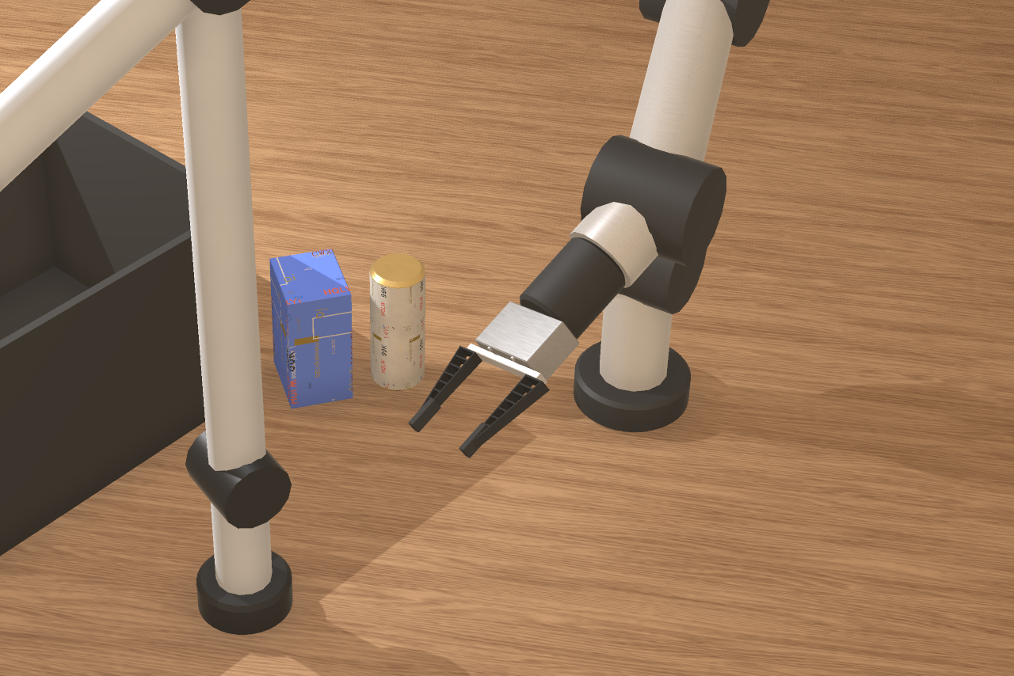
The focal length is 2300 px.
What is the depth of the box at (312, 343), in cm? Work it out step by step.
True size ≈ 14.7 cm
Edge pixels: (309, 253), (315, 404)
Size in pixels = √((315 - 309)² + (404 - 253)²) = 151 px
Depth = focal length · true size / size in pixels = 2300 · 14.7 / 151 = 223.9 cm
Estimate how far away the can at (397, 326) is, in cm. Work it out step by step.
True size ≈ 14.0 cm
Edge pixels: (397, 253), (397, 390)
Size in pixels = 390 - 253 = 137 px
Depth = focal length · true size / size in pixels = 2300 · 14.0 / 137 = 235.0 cm
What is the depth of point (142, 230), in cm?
224.4
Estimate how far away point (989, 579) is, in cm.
207.0
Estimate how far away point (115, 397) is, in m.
2.086
